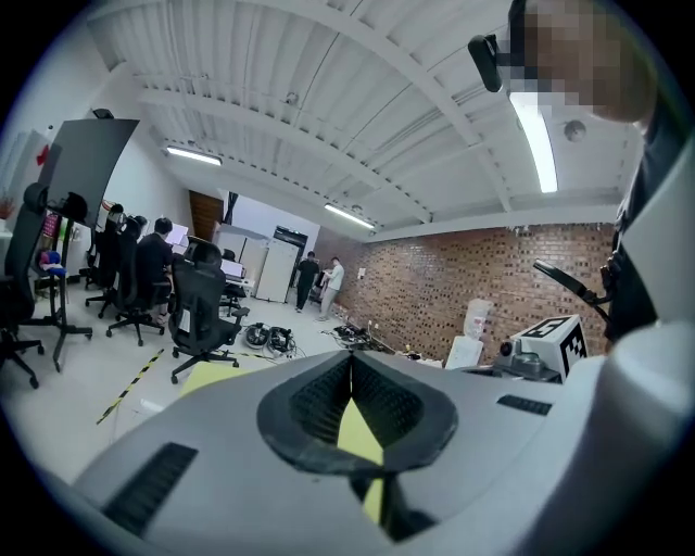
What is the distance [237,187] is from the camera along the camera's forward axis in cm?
309.9

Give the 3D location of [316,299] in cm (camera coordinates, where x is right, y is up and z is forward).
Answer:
(-112.3, -94.4, 584.3)

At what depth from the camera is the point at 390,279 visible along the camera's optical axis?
3.575 metres

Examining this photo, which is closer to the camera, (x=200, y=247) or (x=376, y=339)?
(x=200, y=247)

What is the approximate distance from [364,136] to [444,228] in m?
2.035

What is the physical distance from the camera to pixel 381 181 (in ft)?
7.922

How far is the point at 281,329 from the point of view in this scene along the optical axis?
7.561ft

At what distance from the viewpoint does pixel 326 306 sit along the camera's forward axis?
418.4 cm

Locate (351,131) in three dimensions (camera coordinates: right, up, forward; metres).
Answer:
(0.046, 1.743, 1.659)

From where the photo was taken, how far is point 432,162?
1.593 meters

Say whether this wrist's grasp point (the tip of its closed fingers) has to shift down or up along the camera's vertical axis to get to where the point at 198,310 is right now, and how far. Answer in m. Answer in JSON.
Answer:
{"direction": "down", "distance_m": 0.216}

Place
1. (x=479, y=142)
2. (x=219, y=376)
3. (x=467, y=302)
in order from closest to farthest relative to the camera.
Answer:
(x=219, y=376) < (x=479, y=142) < (x=467, y=302)

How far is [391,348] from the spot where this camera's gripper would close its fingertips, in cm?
332.7

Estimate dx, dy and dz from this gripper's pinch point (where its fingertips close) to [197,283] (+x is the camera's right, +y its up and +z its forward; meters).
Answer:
(-1.037, -0.021, 0.783)

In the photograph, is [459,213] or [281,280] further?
[281,280]

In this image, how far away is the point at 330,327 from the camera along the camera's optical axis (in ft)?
12.259

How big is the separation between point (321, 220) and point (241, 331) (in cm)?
314.7

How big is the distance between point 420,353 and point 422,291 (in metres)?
1.068

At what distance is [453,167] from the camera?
1704 millimetres

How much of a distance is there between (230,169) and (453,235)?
14.851 feet

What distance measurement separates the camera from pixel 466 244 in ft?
7.393

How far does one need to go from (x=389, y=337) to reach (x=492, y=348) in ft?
6.159

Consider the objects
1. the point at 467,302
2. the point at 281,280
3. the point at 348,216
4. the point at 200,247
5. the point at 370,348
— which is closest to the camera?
the point at 200,247

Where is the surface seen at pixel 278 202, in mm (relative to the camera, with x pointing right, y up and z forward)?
(-1653, 1697, 3599)

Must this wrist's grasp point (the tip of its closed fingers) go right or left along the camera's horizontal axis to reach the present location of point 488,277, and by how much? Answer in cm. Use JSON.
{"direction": "right", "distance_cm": 192.6}

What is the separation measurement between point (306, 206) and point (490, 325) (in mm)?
4266

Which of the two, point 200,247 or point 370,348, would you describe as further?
point 370,348
